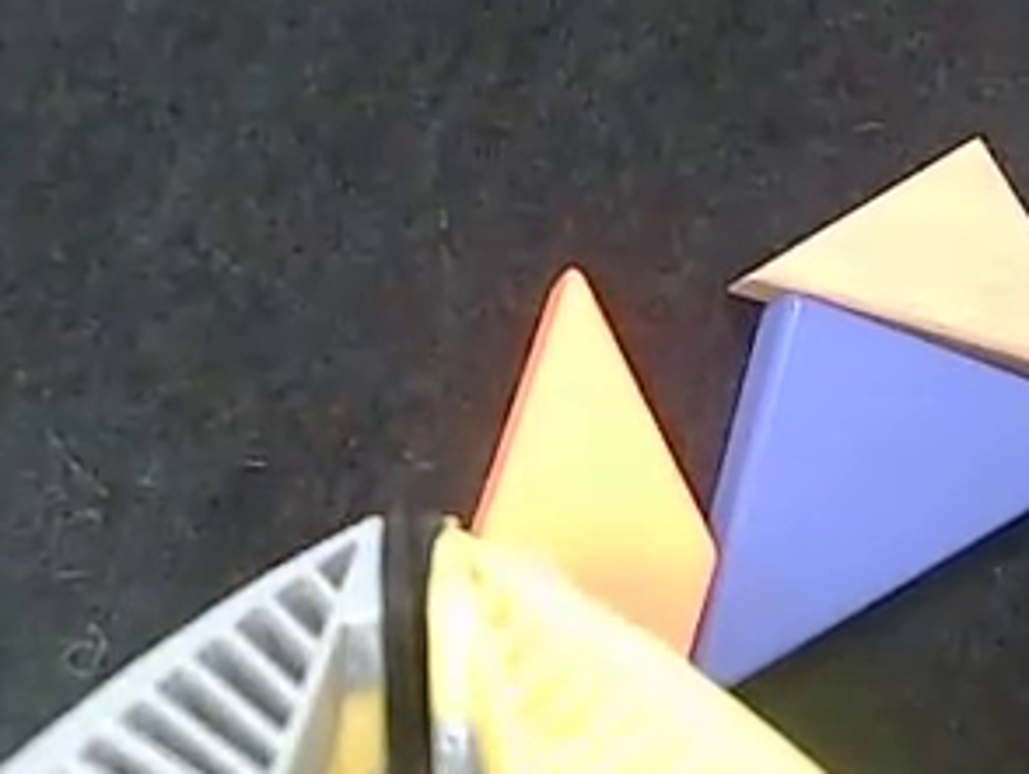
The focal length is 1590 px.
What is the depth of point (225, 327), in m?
0.170
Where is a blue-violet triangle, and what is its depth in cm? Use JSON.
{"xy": [883, 474], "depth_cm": 17.5}
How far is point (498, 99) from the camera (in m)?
0.182
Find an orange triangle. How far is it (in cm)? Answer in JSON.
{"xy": [593, 467], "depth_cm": 16.9}
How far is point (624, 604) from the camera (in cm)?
16.7
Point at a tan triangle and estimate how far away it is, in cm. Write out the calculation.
Pixel: (943, 278)
Opposite edges: (930, 335), (983, 146)
Span in the image = √((983 − 930)² + (335 − 146)²) = 196 px
True span ≈ 2.3 cm
Depth = focal length × true span ÷ span in the image = 1590 × 2.3 ÷ 196 = 18.7 cm
